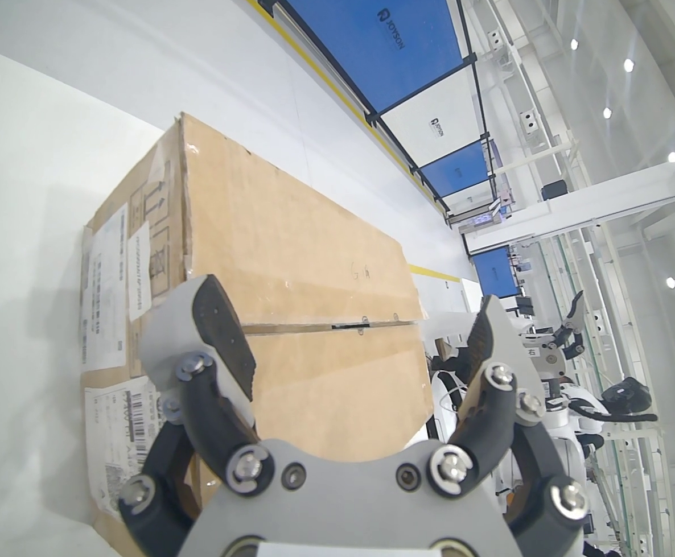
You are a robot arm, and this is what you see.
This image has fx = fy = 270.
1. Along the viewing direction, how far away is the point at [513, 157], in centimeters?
573.6
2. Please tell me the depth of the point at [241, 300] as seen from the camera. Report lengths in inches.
5.1
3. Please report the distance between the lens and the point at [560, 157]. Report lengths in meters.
5.658
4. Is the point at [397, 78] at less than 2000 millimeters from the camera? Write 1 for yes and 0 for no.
0
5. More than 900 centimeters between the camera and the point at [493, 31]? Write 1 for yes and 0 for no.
0
